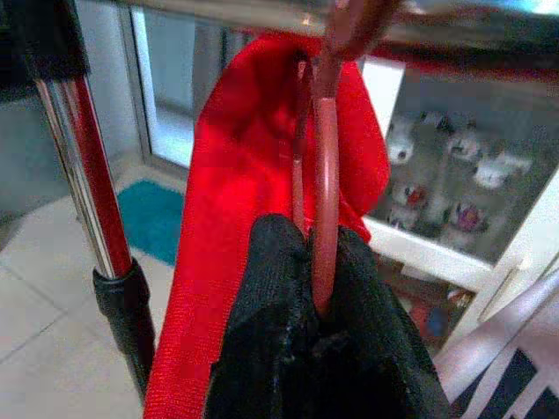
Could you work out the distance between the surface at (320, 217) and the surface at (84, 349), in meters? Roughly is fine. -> approx 1.08 m
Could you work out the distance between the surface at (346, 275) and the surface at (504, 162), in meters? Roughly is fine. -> approx 0.61 m
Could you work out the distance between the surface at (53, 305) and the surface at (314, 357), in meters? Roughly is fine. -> approx 1.20 m
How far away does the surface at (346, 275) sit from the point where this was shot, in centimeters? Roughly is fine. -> That's 7 cm.
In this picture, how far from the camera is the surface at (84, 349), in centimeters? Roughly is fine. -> Somewhere near 94 cm.
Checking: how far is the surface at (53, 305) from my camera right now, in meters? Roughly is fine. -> It's roughly 1.03 m from the lens.
